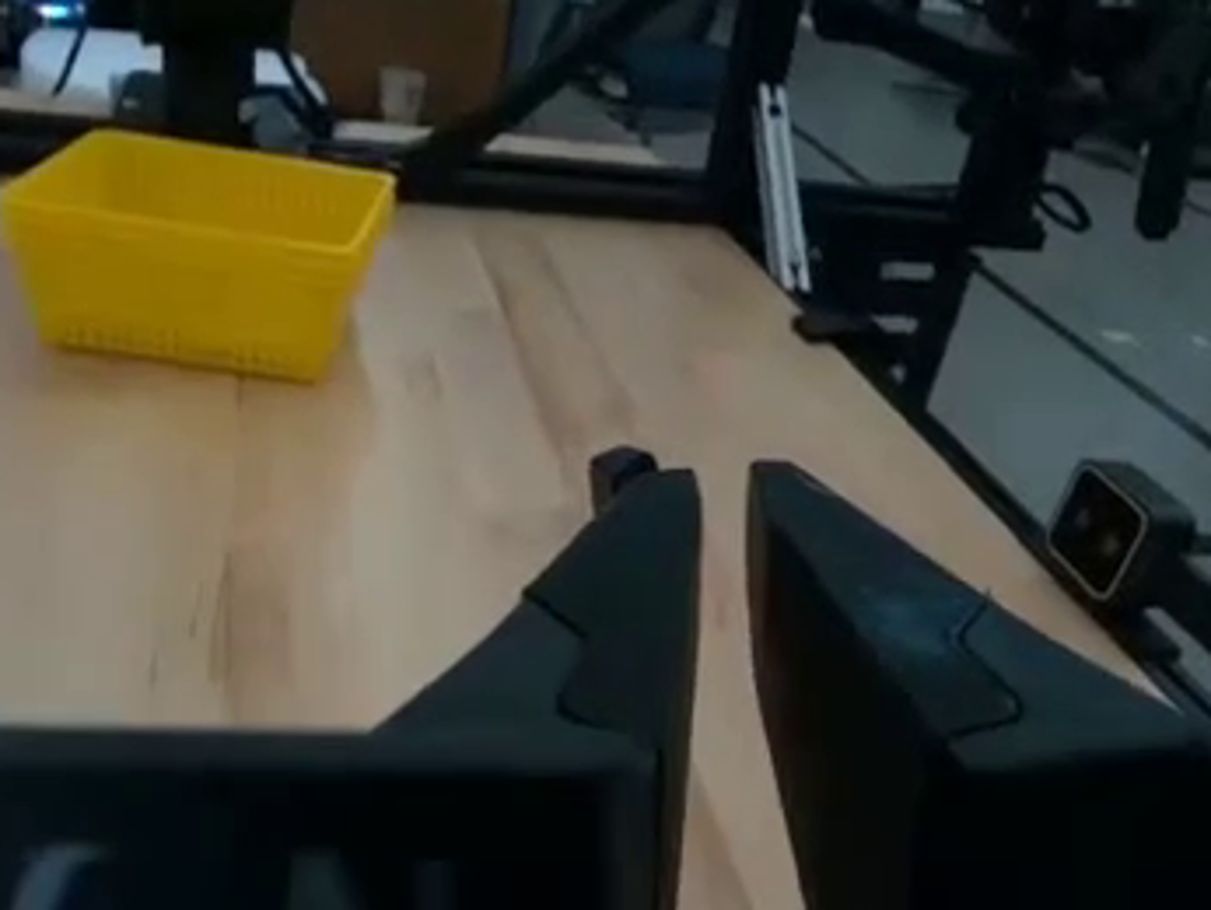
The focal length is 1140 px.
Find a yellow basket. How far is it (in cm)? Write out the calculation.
Position in the image: (194, 246)
Opposite edges: (1, 223), (360, 282)
Span in the image = √((360 − 1)² + (282 − 223)²) = 364 px
Actual span ≈ 15.0 cm
Distance = focal length × actual span ÷ span in the image = 1140 × 15.0 ÷ 364 = 47.0 cm
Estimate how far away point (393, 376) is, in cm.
53.6
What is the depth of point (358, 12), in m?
2.39
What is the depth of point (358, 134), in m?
0.86
